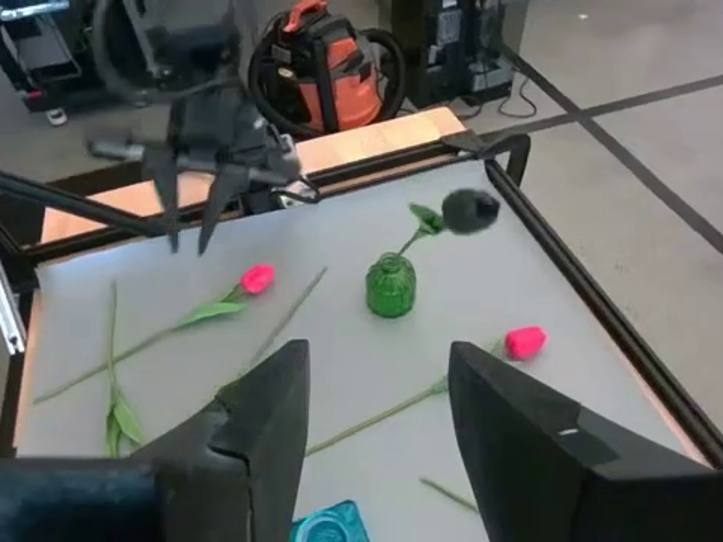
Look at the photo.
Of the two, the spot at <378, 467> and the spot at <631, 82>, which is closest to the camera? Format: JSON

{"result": "spot at <378, 467>"}

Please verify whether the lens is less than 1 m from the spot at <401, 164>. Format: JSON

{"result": true}

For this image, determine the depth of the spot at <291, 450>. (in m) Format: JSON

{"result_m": 0.08}

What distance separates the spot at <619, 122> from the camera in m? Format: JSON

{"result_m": 2.28}

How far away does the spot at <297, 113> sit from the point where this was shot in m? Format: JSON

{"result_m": 1.95}

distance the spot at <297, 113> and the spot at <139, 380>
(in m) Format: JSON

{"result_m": 1.57}

